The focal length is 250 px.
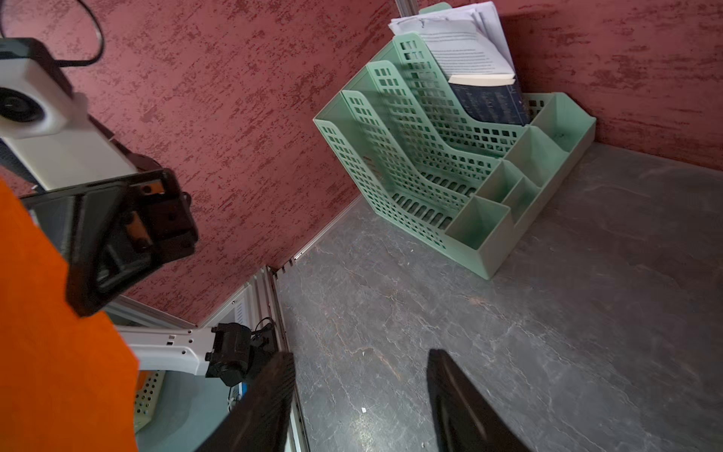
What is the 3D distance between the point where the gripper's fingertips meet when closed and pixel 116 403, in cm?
14.4

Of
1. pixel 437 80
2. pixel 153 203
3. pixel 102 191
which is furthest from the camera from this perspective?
pixel 437 80

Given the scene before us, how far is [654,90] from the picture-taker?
1.189 feet

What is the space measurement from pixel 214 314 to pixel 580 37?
1045mm

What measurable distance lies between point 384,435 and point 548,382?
0.236 metres

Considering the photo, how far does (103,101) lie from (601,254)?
2.928ft

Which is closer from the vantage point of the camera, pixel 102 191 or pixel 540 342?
pixel 102 191

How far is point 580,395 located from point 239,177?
0.733 m

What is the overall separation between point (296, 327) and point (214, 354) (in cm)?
18.0

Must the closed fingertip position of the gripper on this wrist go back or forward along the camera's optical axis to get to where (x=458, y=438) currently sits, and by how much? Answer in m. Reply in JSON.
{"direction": "back", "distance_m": 0.028}

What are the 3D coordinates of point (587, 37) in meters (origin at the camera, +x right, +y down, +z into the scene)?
(0.351, -0.259, 0.383)

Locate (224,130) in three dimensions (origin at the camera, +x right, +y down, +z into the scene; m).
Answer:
(-0.310, -0.199, 0.595)

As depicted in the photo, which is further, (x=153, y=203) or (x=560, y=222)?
(x=560, y=222)

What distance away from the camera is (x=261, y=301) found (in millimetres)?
712

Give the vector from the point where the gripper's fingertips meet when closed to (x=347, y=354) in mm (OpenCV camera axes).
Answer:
(-18, 187, 390)

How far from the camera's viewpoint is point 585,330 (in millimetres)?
326

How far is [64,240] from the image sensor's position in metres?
0.147

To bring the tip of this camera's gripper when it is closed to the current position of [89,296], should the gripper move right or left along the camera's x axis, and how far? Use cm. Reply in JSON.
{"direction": "left", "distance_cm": 14.3}

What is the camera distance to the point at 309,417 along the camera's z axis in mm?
454

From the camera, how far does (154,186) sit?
20.3 cm

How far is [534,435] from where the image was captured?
0.980 ft

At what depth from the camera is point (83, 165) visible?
177 millimetres

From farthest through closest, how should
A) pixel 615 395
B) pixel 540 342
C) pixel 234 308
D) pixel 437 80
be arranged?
1. pixel 234 308
2. pixel 437 80
3. pixel 540 342
4. pixel 615 395

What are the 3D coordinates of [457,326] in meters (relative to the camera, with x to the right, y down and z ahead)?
(0.163, 0.158, 0.410)

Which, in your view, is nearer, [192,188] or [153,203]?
[153,203]

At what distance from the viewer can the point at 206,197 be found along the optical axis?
0.646 m

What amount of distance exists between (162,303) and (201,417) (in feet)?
1.053
